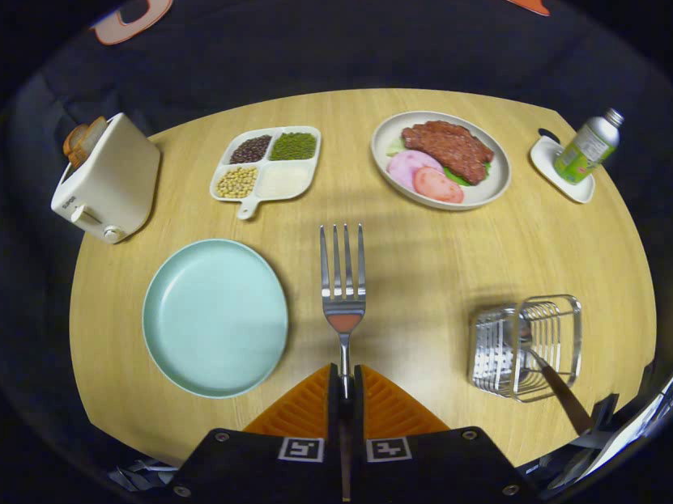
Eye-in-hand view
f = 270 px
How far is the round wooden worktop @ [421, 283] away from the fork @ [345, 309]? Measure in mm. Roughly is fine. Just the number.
166

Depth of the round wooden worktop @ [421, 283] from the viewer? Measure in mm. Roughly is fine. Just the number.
290

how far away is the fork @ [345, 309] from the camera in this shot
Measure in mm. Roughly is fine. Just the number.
152

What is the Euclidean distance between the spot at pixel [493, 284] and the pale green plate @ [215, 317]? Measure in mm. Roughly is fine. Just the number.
341

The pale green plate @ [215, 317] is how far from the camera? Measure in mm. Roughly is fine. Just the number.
293

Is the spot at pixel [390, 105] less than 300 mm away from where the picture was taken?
no

